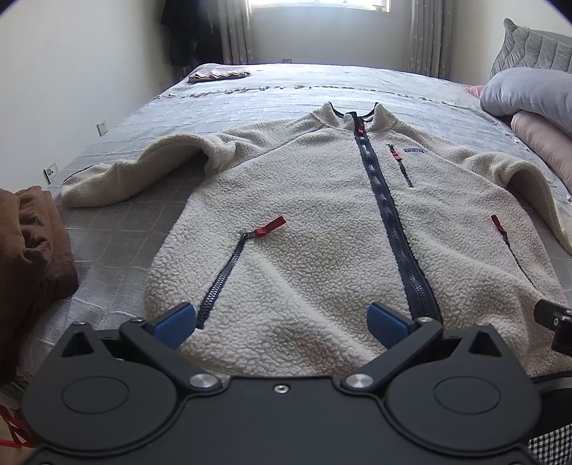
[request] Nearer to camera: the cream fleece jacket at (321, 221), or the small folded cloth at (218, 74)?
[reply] The cream fleece jacket
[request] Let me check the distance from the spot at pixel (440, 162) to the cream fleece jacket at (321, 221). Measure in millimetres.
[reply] Roughly 300 mm
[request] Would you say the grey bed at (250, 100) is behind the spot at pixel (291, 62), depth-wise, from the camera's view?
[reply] No
